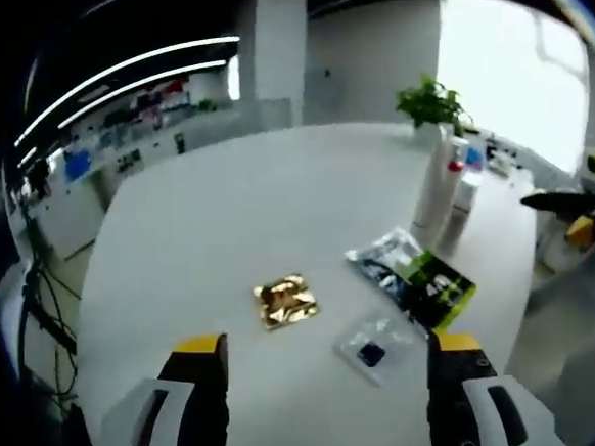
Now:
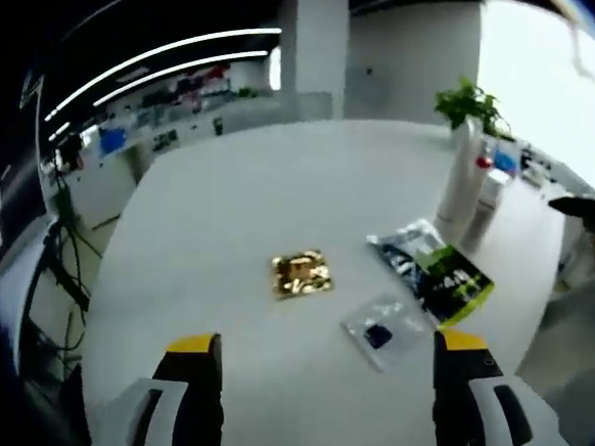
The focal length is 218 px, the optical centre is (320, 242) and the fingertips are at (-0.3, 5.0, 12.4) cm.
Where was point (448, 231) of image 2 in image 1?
[424, 237]
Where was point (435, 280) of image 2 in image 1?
[417, 290]
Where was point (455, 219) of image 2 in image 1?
[430, 224]
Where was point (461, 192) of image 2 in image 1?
[435, 198]
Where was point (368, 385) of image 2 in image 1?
[368, 401]
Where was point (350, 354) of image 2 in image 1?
[345, 375]
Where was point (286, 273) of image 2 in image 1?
[271, 302]
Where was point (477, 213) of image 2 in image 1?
[453, 217]
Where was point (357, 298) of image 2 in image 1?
[344, 318]
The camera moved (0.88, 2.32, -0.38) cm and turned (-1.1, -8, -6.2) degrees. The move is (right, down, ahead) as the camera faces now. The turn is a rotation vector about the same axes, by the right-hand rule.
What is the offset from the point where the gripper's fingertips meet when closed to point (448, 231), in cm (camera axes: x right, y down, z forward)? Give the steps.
Match in image 1: (424, 237)
Lens distortion: too large to triangulate
Depth by eye ≈ 29.1 cm
Right of the camera ≈ 19.5 cm
Down from the camera ≈ -1.7 cm
Offset = (right, down, depth) − fingertips = (19.5, -1.7, 29.1) − (-0.3, 5.0, 12.4) = (19.8, -6.7, 16.7) cm
Between the fingers? no
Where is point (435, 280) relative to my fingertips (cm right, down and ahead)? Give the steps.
Match in image 1: (417, 290)
Lens distortion: large, but it mostly cancels out here
With the camera's turn undone = (417, 290) rotated by (1.1, 8, 6.2) degrees = (449, 302)
Disparity in y = 302 − 280 = 22 px
Pixels from centre = 302 − 242 = 60 px
Depth = (focal length × move down − pixels from centre × move ahead) ÷ disparity = (218 × 2.32 − 60 × (-0.38)) ÷ 22 = (505.76 − (-22.8)) ÷ 22 = 528.56 ÷ 22 = 24.0 cm
Right of the camera ≈ 14.2 cm
Down from the camera ≈ 4.7 cm
Offset = (right, down, depth) − fingertips = (14.2, 4.7, 24.0) − (-0.3, 5.0, 12.4) = (14.5, -0.3, 11.6) cm
Between the fingers? no
